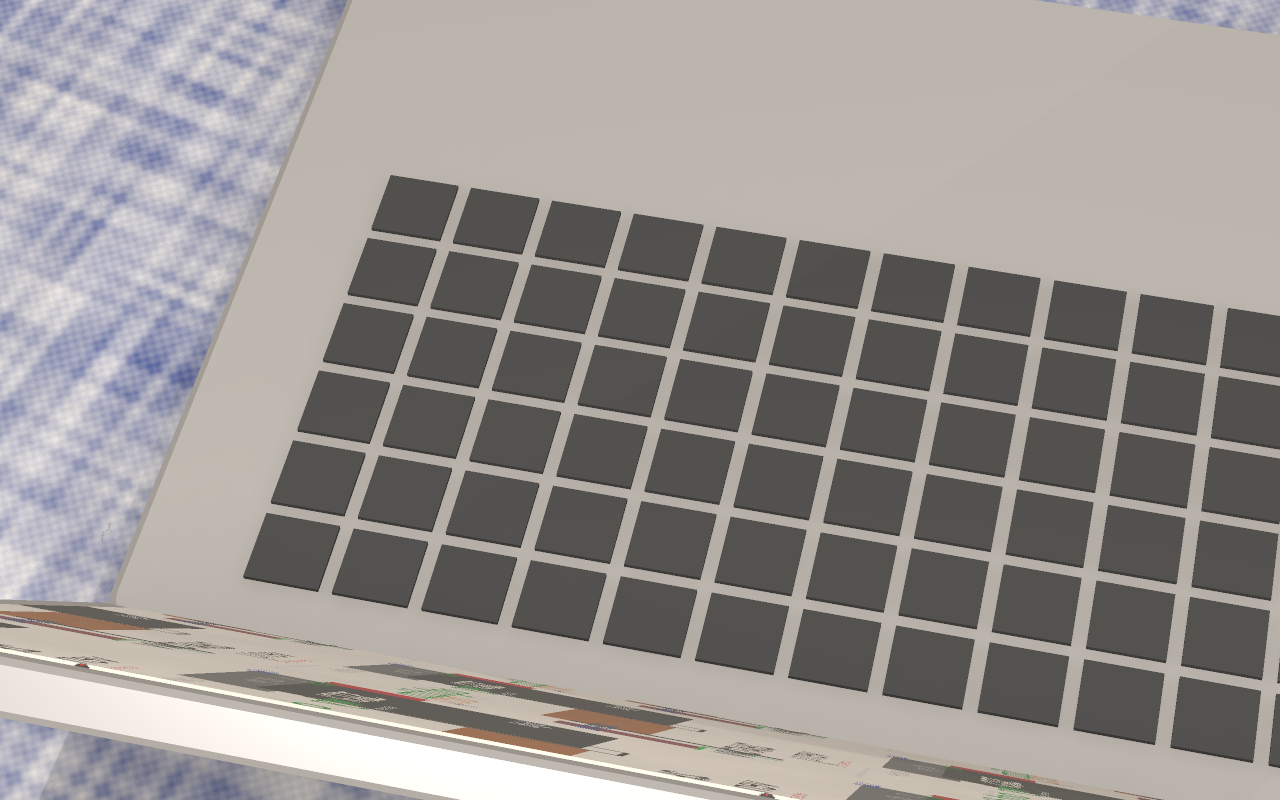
From where the picture was taken, the spot at pixel 565,89 is about sixty-five centimetres away.
From where the picture was taken, the spot at pixel 1261,316 is about sixty centimetres away.
From where the picture was taken, the spot at pixel 556,561 is about fifty-seven centimetres away.
From where the picture was taken, the spot at pixel 634,716 is about forty-nine centimetres away.
